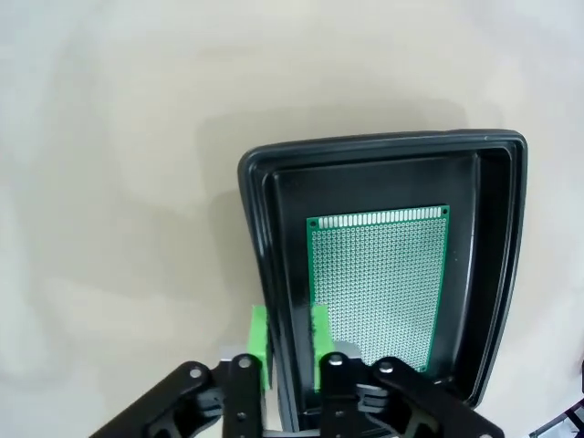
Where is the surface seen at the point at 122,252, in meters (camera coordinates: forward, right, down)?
(0.157, -0.089, 0.015)

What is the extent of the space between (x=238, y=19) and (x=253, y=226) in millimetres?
96

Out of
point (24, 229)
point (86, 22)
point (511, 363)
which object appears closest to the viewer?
point (86, 22)

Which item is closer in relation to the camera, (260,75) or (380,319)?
(260,75)

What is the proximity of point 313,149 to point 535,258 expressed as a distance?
189 millimetres

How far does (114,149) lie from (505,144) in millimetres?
190

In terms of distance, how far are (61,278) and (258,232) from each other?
0.418 feet

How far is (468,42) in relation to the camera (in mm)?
143

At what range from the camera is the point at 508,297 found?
156 mm

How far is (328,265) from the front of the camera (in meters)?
0.170

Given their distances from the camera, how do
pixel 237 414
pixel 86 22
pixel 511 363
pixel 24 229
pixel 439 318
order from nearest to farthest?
pixel 237 414
pixel 86 22
pixel 24 229
pixel 439 318
pixel 511 363

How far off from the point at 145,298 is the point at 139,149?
0.265ft

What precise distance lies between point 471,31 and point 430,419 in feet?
0.603

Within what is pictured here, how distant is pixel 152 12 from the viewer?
0.405 feet

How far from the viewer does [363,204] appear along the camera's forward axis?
163 millimetres

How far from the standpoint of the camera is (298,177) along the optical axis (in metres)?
0.154

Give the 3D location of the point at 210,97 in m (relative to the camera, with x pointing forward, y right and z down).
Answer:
(0.140, -0.037, -0.058)

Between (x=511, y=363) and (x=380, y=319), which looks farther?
(x=511, y=363)

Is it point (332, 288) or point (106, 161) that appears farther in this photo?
point (332, 288)

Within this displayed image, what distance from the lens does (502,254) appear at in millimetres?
154

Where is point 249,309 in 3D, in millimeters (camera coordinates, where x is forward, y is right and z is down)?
(176, -23, 47)

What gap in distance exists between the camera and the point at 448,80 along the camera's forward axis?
14.9cm

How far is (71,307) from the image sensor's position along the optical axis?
163 millimetres
